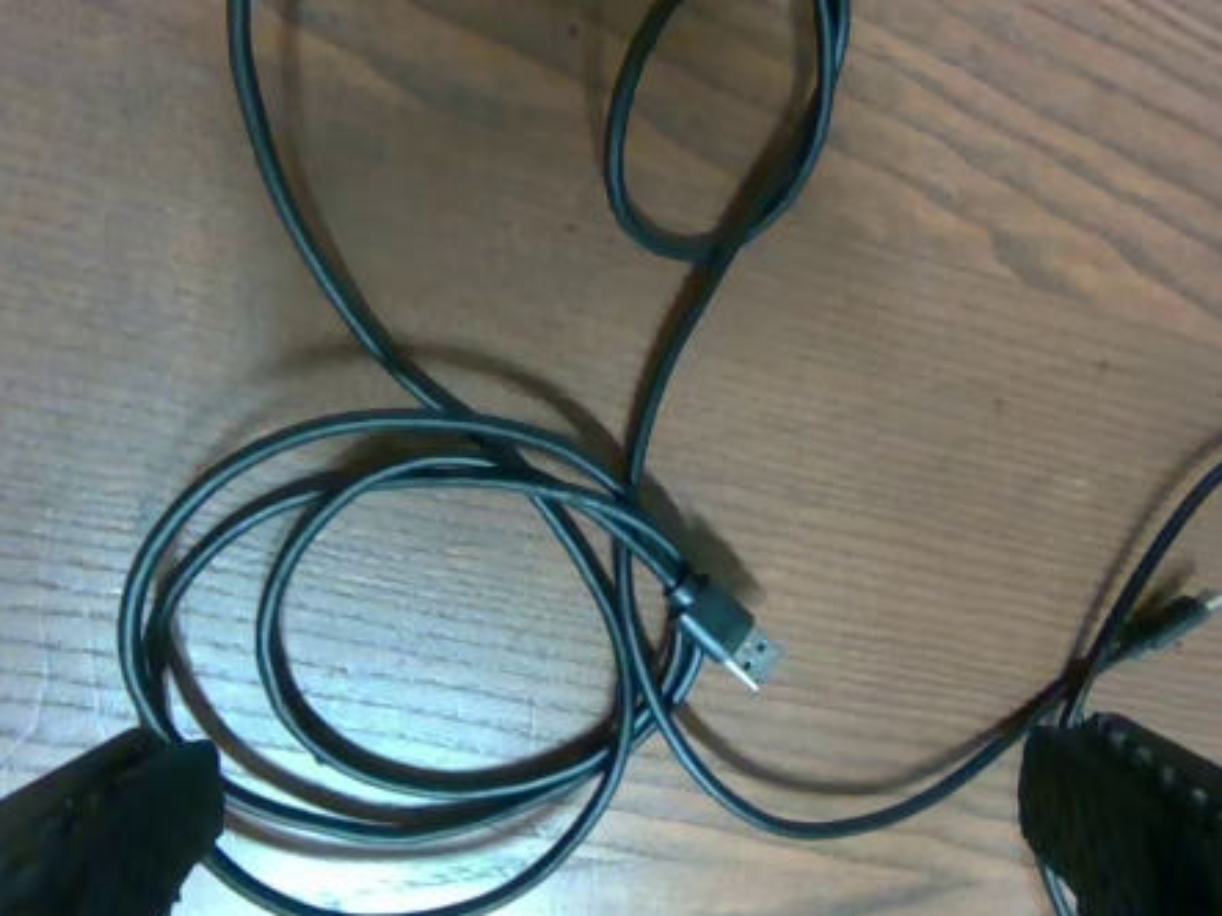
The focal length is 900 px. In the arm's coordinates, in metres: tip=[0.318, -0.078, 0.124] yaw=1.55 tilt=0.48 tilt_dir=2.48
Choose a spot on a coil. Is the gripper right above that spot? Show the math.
Coil: pixel (555, 481)
Spot straight below the gripper: (457, 547)
Offset right in the image ≈ 0.023 m
Offset up in the image ≈ 0.016 m
Image right, in the arm's axes = (cos(yaw), sin(yaw)) = (cos(1.55), sin(1.55)) = (0.021, 1.000)
Image up, in the arm's axes = (-sin(yaw), cos(yaw)) = (-1.000, 0.021)
Move = offset right × image right + offset up × image up = 0.023 × (0.021, 1.000) + 0.016 × (-1.000, 0.021) = (-0.016, 0.023) m
Target = tip + move = (0.318, -0.078) + (-0.016, 0.023) = (0.302, -0.055) m
Distance to move = √((-0.016)² + 0.023²) = 0.028 m
Lined up (within 0.02 m)? 0.028 ≥ 0.02, so no
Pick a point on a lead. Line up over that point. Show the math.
Lead: pixel (892, 812)
Spot straight below the gripper: (457, 547)
Offset right in the image ≈ 0.126 m
Offset up in the image ≈ -0.085 m
Image right, in the arm's axes = (cos(yaw), sin(yaw)) = (cos(1.55), sin(1.55)) = (0.021, 1.000)
Image up, in the arm's axes = (-sin(yaw), cos(yaw)) = (-1.000, 0.021)
Move = offset right × image right + offset up × image up = 0.126 × (0.021, 1.000) + (-0.085) × (-1.000, 0.021) = (0.088, 0.124) m
Target = tip + move = (0.318, -0.078) + (0.088, 0.124) = (0.406, 0.046) m
Distance to move = √(0.088² + 0.124²) = 0.152 m
Already lined up (within 0.02 m)? 0.152 ≥ 0.02, so no
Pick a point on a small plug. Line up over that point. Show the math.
Small plug: pixel (1184, 616)
Spot straight below the gripper: (457, 547)
Offset right in the image ≈ 0.230 m
Offset up in the image ≈ -0.032 m
Image right, in the arm's axes = (cos(yaw), sin(yaw)) = (cos(1.55), sin(1.55)) = (0.021, 1.000)
Image up, in the arm's axes = (-sin(yaw), cos(yaw)) = (-1.000, 0.021)
Move = offset right × image right + offset up × image up = 0.230 × (0.021, 1.000) + (-0.032) × (-1.000, 0.021) = (0.037, 0.229) m
Target = tip + move = (0.318, -0.078) + (0.037, 0.229) = (0.355, 0.151) m
Distance to move = √(0.037² + 0.229²) = 0.232 m
Already lined up (within 0.02 m)? 0.232 ≥ 0.02, so no
